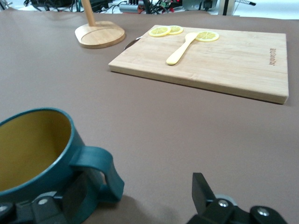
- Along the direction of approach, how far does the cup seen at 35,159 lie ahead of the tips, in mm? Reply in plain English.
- The axial distance from the jaws to the cup seen at 35,159 is 21 millimeters.
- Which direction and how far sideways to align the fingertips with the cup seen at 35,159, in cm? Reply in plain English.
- The side-to-side move that centers the gripper on the cup seen at 35,159 is 10.9 centimeters left.
